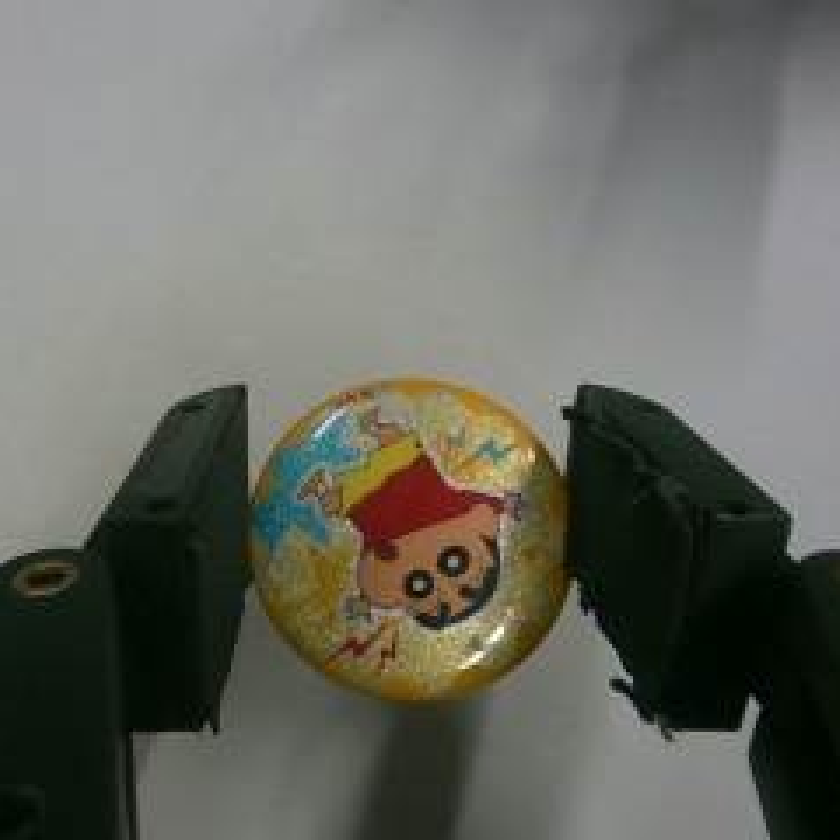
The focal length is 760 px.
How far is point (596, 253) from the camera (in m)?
0.177
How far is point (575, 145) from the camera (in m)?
0.195
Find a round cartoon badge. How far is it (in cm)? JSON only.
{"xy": [407, 498], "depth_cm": 9.0}
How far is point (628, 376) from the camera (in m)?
0.161
